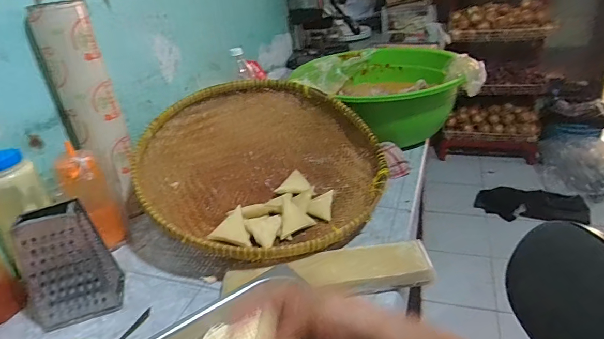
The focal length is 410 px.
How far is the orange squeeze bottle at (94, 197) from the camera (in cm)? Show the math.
Opposite edges: (64, 142), (117, 247)
Physical size: about 20.3 cm
Apparent size = sqrt((117 - 64)^2 + (247 - 142)^2) = 118 px
Depth = focal length * physical size / apparent size = 410 * 20.3 / 118 = 70.5 cm
